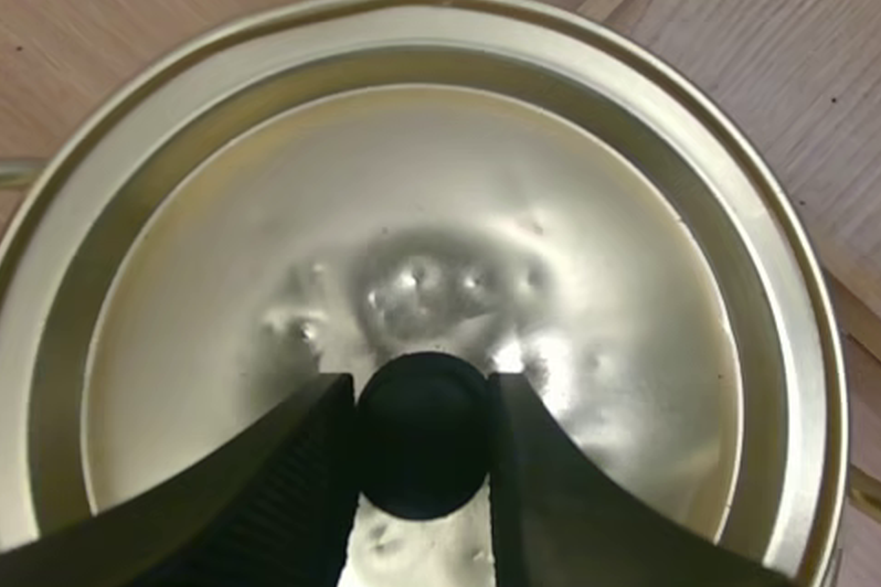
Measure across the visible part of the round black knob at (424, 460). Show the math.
Actual span ≈ 2.9 cm
Endpoints: (424, 352), (424, 520)
Apparent span = 520 - 352 = 168 px
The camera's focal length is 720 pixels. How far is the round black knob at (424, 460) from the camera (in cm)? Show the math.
Distance from the camera = focal length · actual span / apparent span = 720 · 2.9 / 168 = 12.4 cm
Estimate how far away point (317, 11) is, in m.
0.14
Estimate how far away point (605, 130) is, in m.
0.15
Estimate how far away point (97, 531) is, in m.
0.07
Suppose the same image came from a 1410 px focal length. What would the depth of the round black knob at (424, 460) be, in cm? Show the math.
Distance from the camera = focal length · actual span / apparent span = 1410 · 2.9 / 168 = 24.3 cm
